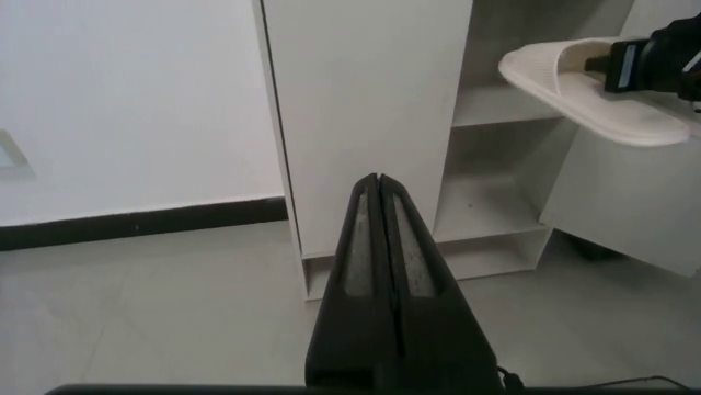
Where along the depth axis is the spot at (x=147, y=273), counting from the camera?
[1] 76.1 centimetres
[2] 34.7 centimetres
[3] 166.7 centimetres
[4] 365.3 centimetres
1
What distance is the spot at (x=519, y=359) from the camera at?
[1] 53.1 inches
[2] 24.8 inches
2
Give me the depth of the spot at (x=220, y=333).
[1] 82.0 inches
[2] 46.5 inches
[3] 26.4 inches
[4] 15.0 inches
3
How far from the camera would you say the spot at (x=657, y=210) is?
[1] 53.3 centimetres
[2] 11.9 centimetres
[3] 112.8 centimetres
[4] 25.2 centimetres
1
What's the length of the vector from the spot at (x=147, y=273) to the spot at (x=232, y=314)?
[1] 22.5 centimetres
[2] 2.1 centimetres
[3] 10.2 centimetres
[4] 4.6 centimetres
1
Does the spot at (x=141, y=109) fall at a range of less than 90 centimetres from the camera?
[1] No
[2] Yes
2
